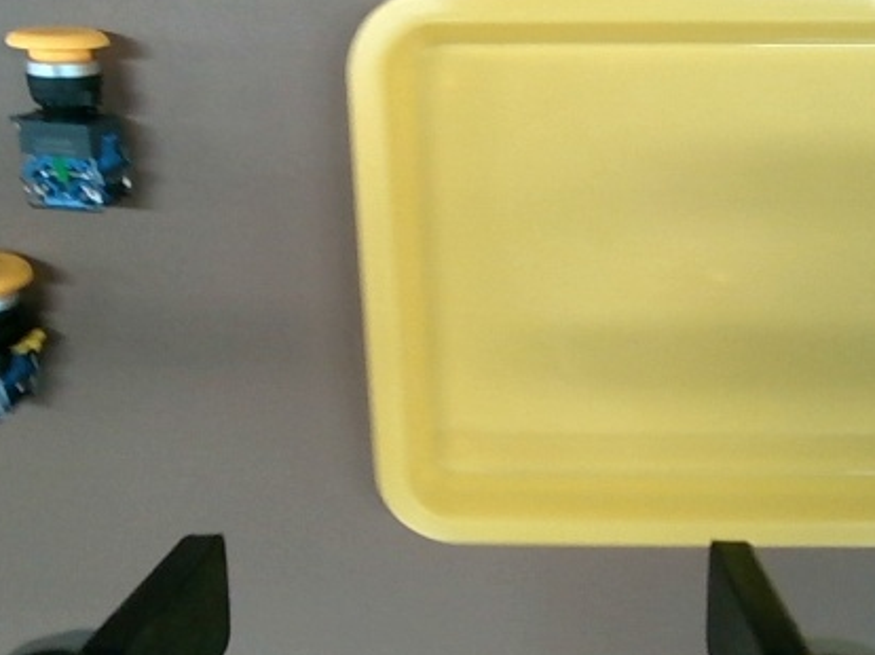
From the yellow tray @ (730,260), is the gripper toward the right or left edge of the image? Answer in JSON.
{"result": "left"}
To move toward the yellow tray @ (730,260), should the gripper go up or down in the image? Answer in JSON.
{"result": "up"}
